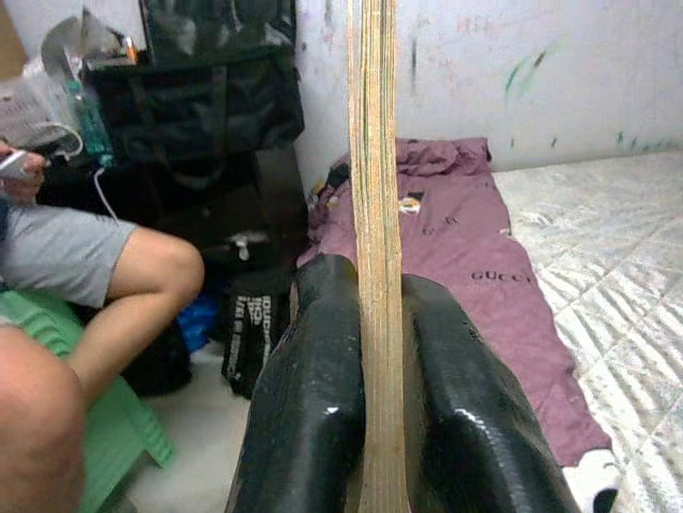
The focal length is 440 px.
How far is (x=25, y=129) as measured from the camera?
117.8 cm

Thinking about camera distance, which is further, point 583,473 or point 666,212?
point 666,212

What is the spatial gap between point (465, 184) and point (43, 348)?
1.01m

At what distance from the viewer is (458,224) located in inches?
38.64

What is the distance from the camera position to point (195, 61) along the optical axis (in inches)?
36.55

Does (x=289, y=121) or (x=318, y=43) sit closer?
(x=289, y=121)

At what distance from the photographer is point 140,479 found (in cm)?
101.2

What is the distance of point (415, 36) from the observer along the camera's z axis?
4.039 feet

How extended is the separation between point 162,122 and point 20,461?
2.296 ft

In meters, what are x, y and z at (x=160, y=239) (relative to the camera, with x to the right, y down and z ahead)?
(-0.375, -0.032, 0.892)

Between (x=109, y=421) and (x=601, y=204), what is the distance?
120.1 centimetres

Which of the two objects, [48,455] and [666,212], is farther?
[666,212]

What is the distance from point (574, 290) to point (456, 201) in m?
0.41

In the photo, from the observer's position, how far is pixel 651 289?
716 mm

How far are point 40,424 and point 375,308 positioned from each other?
647mm

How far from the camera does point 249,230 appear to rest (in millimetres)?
1145

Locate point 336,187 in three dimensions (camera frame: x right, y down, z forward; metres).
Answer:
(-0.020, -0.209, 1.342)

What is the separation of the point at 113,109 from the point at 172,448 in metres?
0.82

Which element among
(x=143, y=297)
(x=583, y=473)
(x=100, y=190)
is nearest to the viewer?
(x=583, y=473)

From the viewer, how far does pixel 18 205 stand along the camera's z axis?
2.650 ft

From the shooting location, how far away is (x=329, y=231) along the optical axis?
1.11m

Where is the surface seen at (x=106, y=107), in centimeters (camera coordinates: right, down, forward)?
(-53.6, -33.5, 98.0)

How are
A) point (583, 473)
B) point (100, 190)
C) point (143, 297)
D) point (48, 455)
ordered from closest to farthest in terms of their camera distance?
point (583, 473) → point (48, 455) → point (143, 297) → point (100, 190)
